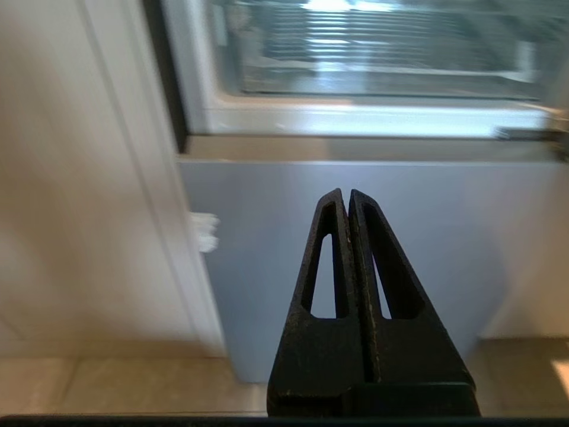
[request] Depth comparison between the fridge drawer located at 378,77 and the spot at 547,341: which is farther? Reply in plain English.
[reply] Measured from the camera, the farther of the fridge drawer located at 378,77 and the spot at 547,341 is the spot at 547,341.
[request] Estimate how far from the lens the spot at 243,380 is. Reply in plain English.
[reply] The camera is separated from the spot at 243,380 by 109.1 cm.
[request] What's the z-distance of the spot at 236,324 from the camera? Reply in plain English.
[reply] The distance from the camera to the spot at 236,324 comes out to 86.0 cm.
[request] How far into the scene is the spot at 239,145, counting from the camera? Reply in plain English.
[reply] The distance from the camera to the spot at 239,145 is 57.0 cm.
